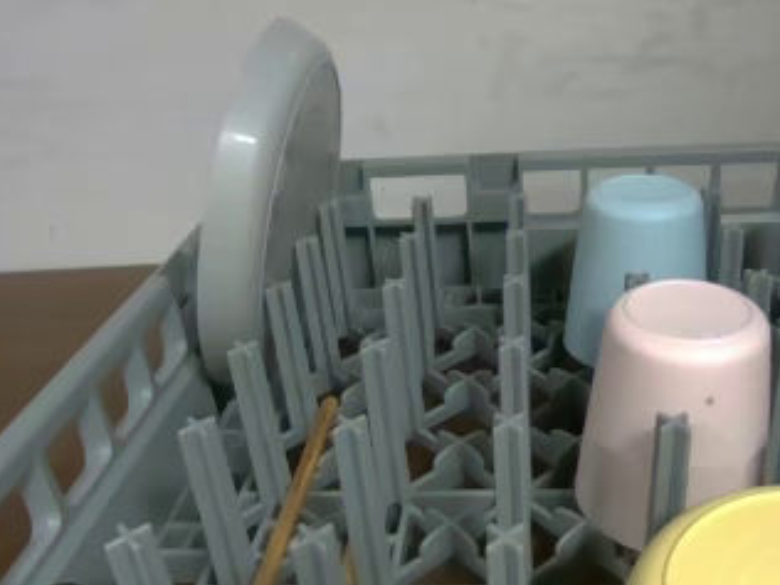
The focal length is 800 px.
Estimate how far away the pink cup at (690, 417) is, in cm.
27.9
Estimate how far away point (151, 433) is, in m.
0.333
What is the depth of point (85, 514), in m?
0.289
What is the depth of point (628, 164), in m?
0.485
